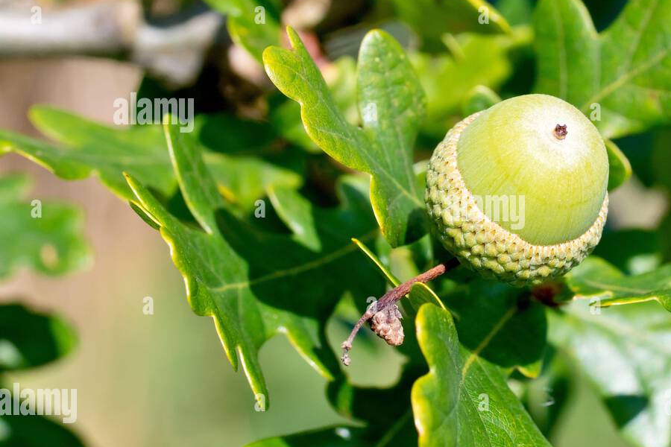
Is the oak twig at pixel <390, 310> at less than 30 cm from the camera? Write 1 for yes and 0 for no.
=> 1
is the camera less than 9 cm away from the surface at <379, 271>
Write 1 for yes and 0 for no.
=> 0
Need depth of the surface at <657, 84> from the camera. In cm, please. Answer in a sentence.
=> The range from the camera to the surface at <657, 84> is 16 cm.
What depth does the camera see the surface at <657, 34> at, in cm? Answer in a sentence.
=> The camera sees the surface at <657, 34> at a depth of 16 cm.
